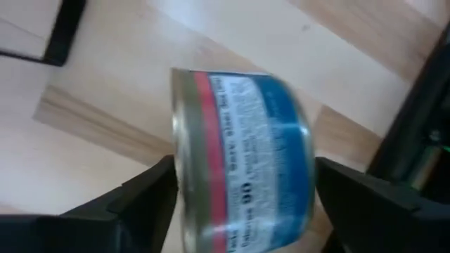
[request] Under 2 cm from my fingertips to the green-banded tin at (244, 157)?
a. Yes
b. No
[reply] b. No
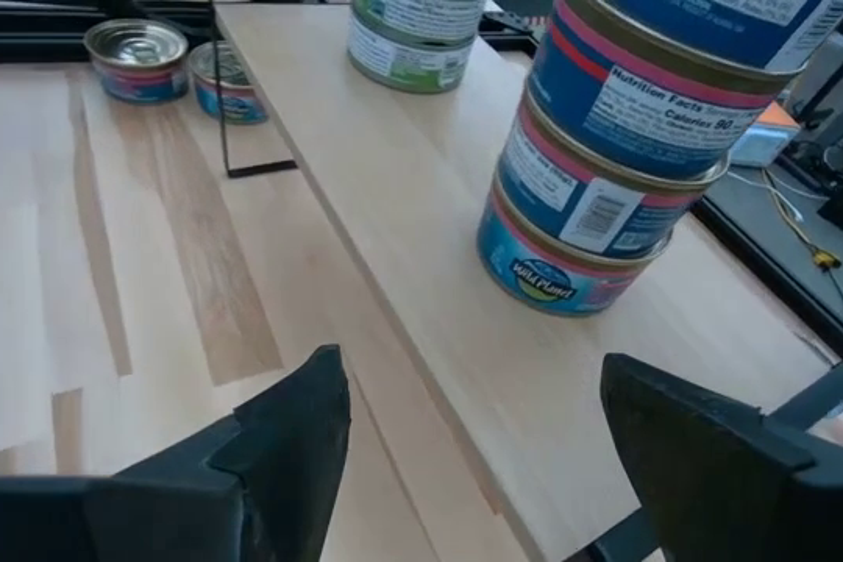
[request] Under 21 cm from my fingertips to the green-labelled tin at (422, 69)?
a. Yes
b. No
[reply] b. No
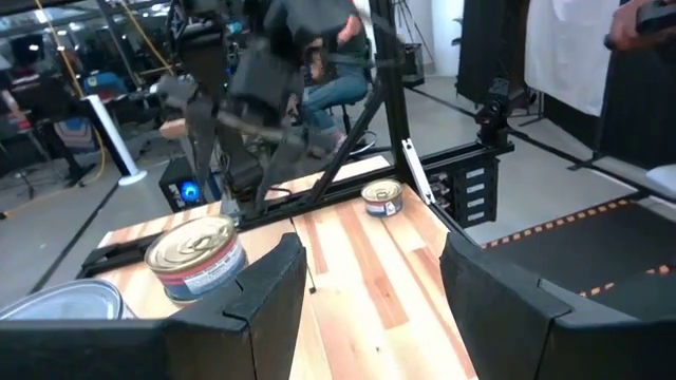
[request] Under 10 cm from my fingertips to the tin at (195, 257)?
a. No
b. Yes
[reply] a. No
